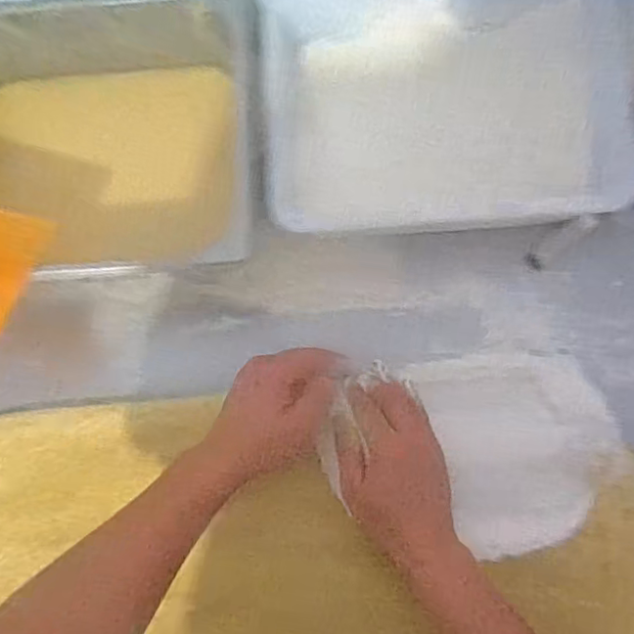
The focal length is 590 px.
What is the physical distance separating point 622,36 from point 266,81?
12.73 inches

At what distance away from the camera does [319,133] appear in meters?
0.592

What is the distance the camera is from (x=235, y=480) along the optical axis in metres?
0.470

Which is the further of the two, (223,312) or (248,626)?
(223,312)

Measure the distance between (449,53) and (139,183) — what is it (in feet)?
1.089

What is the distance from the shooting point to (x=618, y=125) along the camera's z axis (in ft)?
1.751

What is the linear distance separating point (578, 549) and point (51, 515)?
494 mm

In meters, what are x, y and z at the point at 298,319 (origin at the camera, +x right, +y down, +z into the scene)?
(-0.018, 0.004, 0.606)

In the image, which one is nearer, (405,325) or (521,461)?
(521,461)

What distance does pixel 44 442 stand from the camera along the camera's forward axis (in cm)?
56.8

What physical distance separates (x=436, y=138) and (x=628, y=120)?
168 mm

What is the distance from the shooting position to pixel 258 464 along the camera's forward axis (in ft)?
1.561

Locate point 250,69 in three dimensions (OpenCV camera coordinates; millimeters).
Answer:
(-60, -224, 560)

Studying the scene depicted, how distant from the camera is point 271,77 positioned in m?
0.571

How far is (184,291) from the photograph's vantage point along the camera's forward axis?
1.959 ft

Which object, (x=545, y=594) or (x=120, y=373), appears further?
(x=120, y=373)

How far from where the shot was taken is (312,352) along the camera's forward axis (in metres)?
0.518

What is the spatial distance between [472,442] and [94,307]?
39.6 centimetres

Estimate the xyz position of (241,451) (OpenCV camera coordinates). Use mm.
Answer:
(-62, 111, 479)

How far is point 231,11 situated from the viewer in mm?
566

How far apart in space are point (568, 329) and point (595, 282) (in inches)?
2.09
